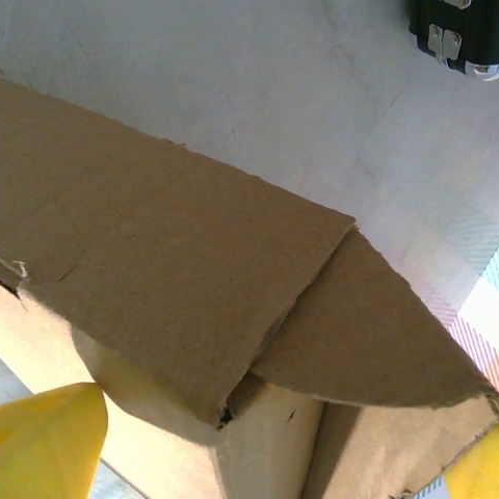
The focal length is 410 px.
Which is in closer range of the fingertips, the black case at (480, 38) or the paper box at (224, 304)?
the paper box

